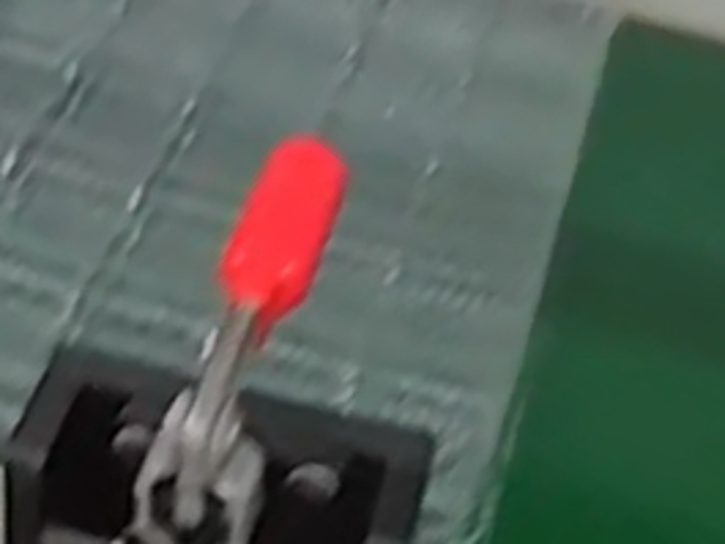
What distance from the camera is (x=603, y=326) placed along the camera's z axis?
722 mm

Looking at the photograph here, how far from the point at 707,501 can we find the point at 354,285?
0.989 ft

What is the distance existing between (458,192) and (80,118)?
181 millimetres

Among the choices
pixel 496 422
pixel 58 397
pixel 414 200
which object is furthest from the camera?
pixel 414 200

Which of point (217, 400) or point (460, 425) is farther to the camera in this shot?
point (460, 425)

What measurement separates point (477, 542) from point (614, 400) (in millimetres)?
210

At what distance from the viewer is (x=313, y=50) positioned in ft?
2.513

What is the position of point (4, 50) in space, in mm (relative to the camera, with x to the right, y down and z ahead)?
(-171, -106, 738)

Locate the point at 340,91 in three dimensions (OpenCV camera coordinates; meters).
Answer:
(-0.011, -0.087, 0.746)

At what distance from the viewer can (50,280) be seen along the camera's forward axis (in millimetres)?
649

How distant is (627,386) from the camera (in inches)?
30.01

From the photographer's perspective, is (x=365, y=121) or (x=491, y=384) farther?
(x=365, y=121)

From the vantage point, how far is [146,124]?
734mm

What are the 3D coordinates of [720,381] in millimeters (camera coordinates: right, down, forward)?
(180, 55, 784)

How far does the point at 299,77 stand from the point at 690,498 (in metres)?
0.314

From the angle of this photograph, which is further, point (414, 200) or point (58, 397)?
point (414, 200)

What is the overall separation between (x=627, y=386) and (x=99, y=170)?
0.903ft

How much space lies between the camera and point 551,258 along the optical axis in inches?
26.49

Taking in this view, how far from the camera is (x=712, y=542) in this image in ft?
2.869

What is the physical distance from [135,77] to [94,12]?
2.27 inches

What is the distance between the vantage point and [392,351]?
63.0 cm

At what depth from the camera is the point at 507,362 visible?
63.2cm

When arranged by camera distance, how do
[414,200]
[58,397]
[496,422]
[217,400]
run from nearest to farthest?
[217,400] → [58,397] → [496,422] → [414,200]
